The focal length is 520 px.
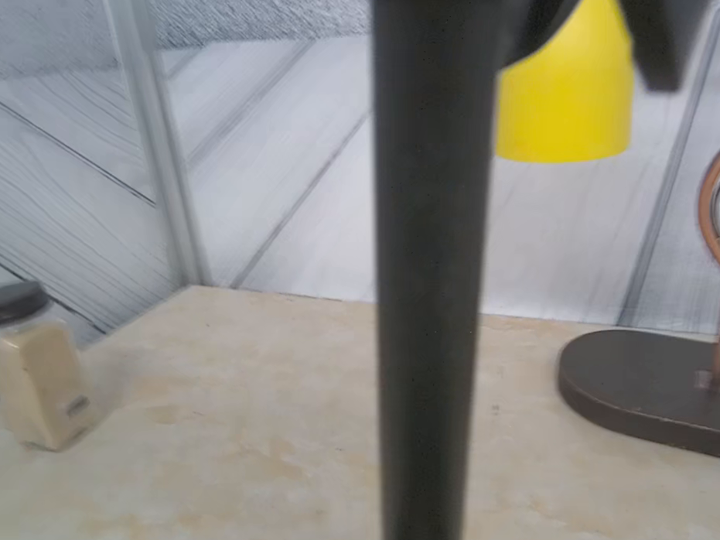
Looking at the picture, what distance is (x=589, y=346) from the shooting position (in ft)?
1.327

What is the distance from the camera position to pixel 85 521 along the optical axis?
12.53 inches

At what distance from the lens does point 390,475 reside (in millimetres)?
67

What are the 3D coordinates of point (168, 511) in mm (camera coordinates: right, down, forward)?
(-115, 139, 318)

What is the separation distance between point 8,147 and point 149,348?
7.70 inches

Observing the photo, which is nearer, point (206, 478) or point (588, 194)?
point (206, 478)

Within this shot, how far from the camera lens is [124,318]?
581 millimetres

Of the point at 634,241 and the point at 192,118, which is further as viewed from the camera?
the point at 192,118

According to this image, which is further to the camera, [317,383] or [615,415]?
[317,383]

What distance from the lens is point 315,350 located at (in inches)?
19.13

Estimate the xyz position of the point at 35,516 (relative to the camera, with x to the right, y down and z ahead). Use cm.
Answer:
(-19.7, 14.2, 32.6)

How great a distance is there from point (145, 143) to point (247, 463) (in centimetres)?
39.4

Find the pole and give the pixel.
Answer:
[428,303]

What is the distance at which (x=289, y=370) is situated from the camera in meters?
0.455

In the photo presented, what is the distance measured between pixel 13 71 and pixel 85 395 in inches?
10.79

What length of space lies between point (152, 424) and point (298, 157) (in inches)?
11.90

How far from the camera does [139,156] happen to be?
0.606 meters

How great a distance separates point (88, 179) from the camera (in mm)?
548
